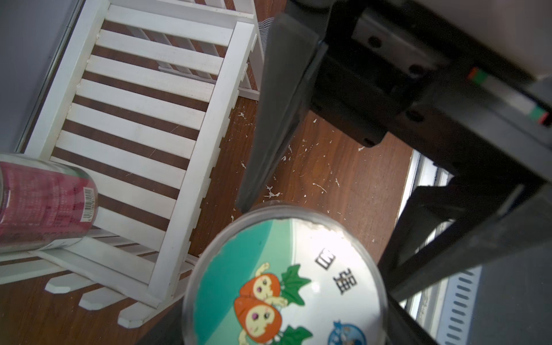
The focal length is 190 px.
Guess how far point (446, 210) is from the lens.
The range from the camera to point (446, 210) is 109 mm.
Guess how far point (347, 305) is from the lens.
The range from the camera to point (347, 305) is 70 mm.
Guess how far point (171, 326) is from the lens.
The range from the camera to point (171, 326) is 74 mm.
